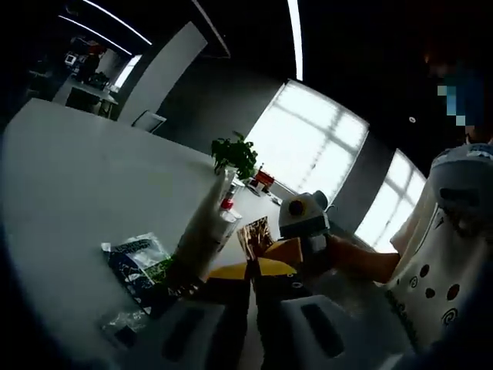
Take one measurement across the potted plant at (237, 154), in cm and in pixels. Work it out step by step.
True size ≈ 33.6 cm
Edge pixels: (211, 150), (256, 158)
Size in the image = √((256 - 211)² + (158 - 150)²) = 46 px
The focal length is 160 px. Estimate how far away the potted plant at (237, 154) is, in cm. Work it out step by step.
Depth = focal length · true size / size in the image = 160 · 33.6 / 46 = 116.9 cm
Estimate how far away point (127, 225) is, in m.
0.22
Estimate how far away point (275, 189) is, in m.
2.60
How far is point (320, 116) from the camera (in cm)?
246.4
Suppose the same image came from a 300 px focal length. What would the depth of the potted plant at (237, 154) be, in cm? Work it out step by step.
Depth = focal length · true size / size in the image = 300 · 33.6 / 46 = 219.1 cm
